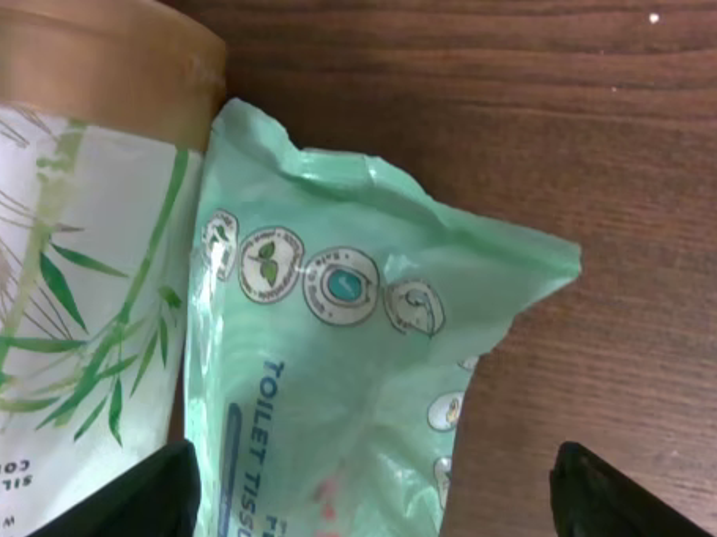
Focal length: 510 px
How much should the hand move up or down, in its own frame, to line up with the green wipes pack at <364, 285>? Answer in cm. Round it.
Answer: In the gripper's own frame, the vertical correction needed to align with the green wipes pack at <364, 285> is 3cm up.
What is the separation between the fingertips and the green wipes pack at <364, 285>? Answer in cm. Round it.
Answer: The Euclidean distance from the gripper fingertips to the green wipes pack at <364, 285> is 4cm.
